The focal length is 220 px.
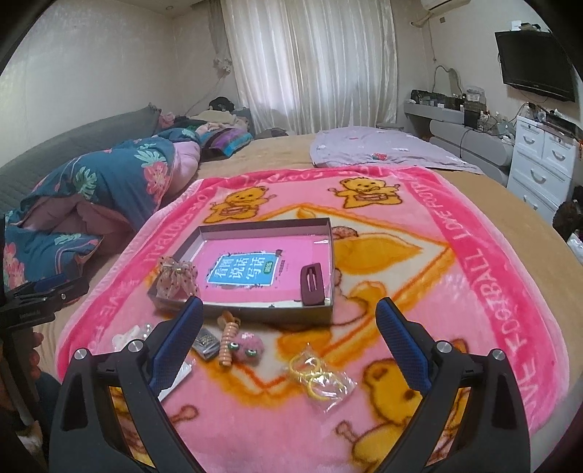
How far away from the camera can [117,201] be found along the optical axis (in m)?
0.49

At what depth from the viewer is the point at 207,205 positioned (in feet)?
2.26

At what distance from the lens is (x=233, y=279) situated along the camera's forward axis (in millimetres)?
378

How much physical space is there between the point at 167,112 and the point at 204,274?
2384mm

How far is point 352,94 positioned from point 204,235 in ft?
8.70

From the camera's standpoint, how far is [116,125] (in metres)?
1.25

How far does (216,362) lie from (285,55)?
9.546 ft

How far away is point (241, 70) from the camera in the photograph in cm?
212.2

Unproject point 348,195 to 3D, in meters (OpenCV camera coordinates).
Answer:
(0.165, -0.121, 0.600)

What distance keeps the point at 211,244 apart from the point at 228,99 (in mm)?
2652

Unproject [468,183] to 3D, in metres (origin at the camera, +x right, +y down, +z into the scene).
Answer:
(0.631, -0.196, 0.585)

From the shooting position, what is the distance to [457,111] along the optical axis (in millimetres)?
1470

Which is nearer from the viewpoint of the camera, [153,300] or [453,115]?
[153,300]

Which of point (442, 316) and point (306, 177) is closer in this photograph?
point (442, 316)

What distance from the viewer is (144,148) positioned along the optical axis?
0.65 meters

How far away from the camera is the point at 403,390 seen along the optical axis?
179 millimetres

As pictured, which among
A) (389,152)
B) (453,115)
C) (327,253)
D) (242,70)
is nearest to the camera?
(327,253)

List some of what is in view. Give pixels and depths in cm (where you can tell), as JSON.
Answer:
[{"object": "dotted mesh bow", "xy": [177, 278]}, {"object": "TV", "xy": [533, 61]}, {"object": "pink fuzzy tie", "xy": [245, 345]}, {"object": "blanket", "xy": [491, 291]}, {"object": "maroon hair clip", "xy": [313, 284], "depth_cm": 31.7}, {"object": "shallow grey box", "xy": [329, 254]}]
